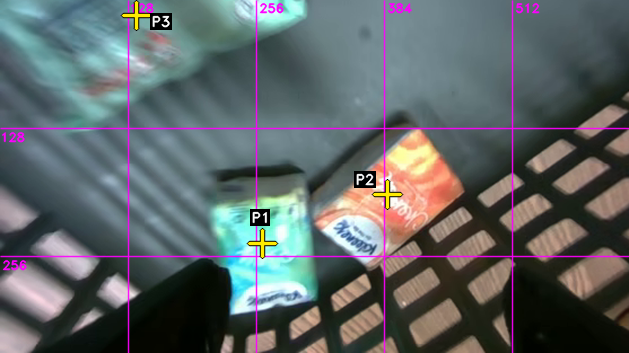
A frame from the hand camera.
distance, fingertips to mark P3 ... 0.134 m
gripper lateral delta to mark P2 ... right 0.015 m
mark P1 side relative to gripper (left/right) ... left
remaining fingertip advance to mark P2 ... 0.099 m
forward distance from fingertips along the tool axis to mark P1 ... 0.080 m
